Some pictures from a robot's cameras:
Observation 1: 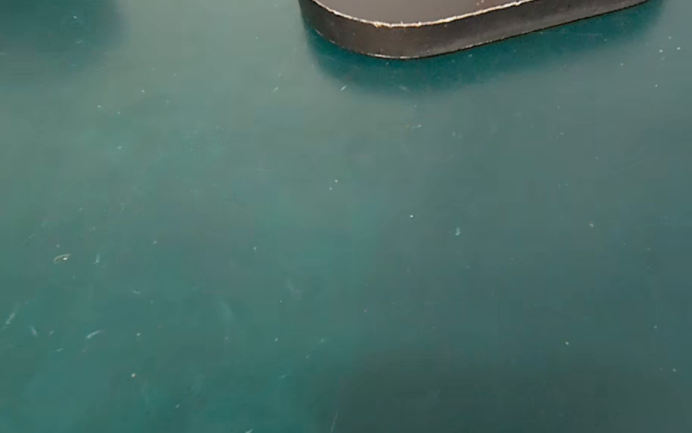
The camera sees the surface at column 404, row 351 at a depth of 0.171 meters.
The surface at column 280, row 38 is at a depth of 0.272 meters.
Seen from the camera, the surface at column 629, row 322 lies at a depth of 0.167 meters.
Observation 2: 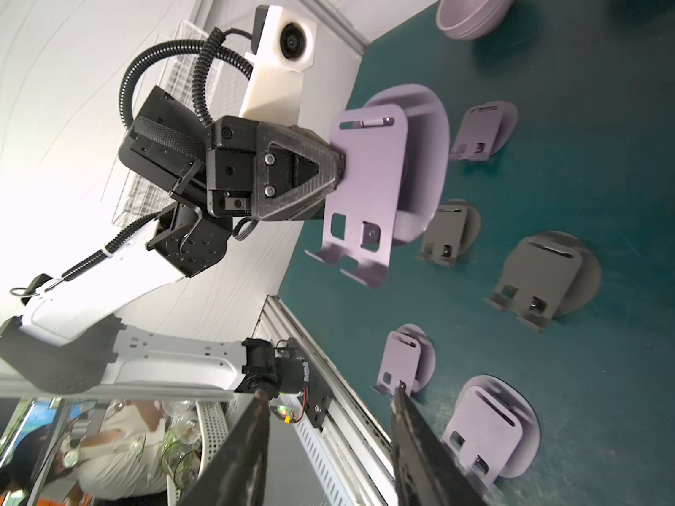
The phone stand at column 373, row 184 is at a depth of 0.149 meters.
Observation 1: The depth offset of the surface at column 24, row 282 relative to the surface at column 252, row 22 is -0.080 meters.
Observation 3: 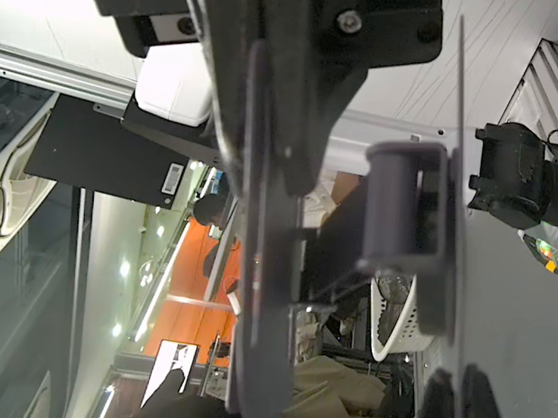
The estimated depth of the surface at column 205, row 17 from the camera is 0.116 meters.
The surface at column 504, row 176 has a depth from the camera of 0.441 meters.
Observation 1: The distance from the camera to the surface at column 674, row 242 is 0.183 meters.
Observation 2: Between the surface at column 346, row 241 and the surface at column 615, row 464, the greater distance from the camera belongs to the surface at column 615, row 464.
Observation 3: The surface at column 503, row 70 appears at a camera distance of 0.718 meters.
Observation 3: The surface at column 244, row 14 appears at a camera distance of 0.115 meters.
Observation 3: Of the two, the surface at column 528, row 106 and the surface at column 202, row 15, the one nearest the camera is the surface at column 202, row 15.
